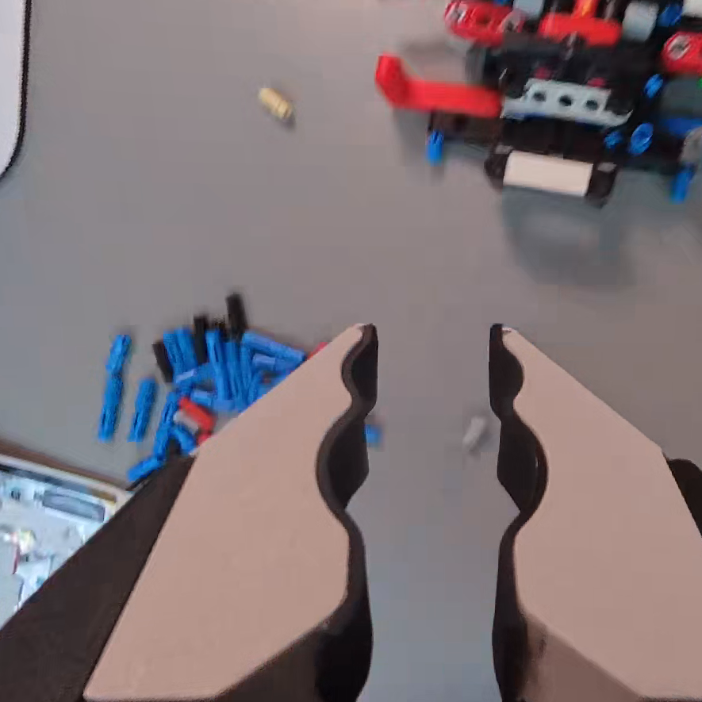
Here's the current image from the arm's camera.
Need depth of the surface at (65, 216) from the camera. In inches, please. Around 10.4in.
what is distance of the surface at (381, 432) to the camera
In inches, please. Approximately 8.9in.
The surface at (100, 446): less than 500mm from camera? Yes.
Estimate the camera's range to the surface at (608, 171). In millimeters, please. The depth is 185mm.
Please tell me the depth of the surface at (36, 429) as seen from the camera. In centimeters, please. 26.6cm.
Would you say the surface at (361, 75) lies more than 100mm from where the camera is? Yes.
